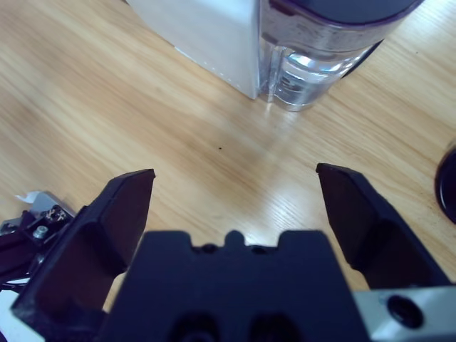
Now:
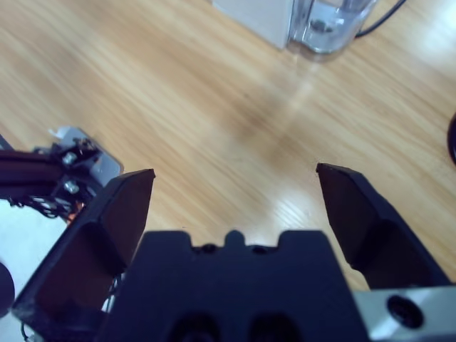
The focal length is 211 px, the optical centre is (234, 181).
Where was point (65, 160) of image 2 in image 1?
[36, 236]
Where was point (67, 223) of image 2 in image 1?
hidden
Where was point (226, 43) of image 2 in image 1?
[194, 93]
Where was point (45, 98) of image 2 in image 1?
[9, 159]
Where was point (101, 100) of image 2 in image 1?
[67, 160]
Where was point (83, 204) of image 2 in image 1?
hidden
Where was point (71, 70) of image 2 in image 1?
[32, 128]
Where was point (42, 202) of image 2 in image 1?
[19, 281]
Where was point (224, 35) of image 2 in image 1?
[191, 85]
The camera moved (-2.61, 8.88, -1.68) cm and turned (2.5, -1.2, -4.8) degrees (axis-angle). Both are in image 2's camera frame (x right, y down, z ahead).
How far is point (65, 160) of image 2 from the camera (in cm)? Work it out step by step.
Match in image 1: (36, 236)
Lens distortion: small
Without the rotation = (36, 236) rotated by (-2.5, 1.2, 4.8) degrees = (38, 228)
Disparity in y = 228 - 160 = 68 px
Pixels from centre = 228 - 181 = 47 px
Depth = (focal length * move down - pixels from centre * move ahead) / disparity = (211 * 8.88 - 47 * (-1.68)) / 68 = (1873.68 - (-78.96)) / 68 = 1952.64 / 68 = 28.7 cm
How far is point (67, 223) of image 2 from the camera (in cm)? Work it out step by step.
Match in image 1: hidden, so can't triangulate
Estimated depth: about 32.4 cm
